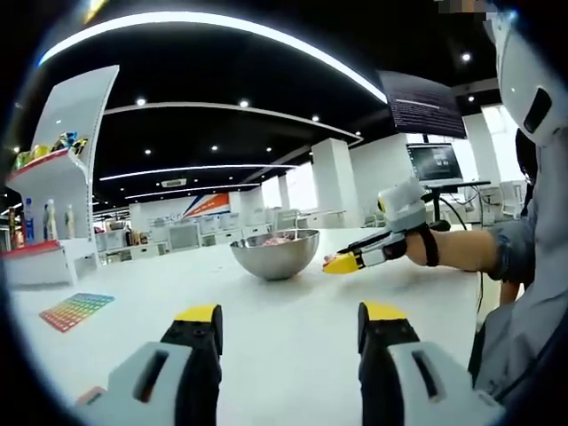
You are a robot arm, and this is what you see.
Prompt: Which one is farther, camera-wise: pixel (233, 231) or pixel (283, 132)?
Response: pixel (283, 132)

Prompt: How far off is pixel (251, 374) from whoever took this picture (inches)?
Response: 5.0in

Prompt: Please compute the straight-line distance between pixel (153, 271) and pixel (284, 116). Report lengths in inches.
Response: 136.9in

